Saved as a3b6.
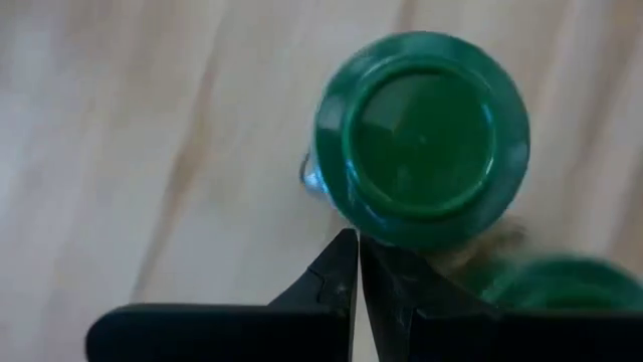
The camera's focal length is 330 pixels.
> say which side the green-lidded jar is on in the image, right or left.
right
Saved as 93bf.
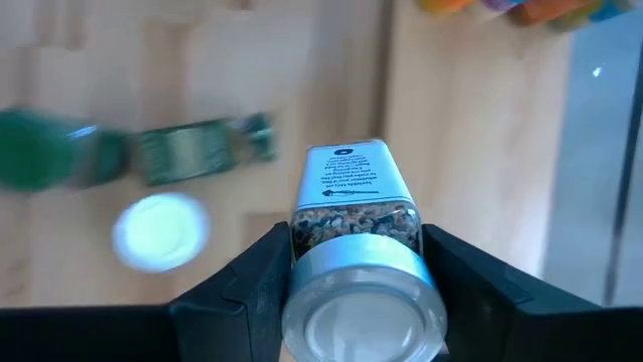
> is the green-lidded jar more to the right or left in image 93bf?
left
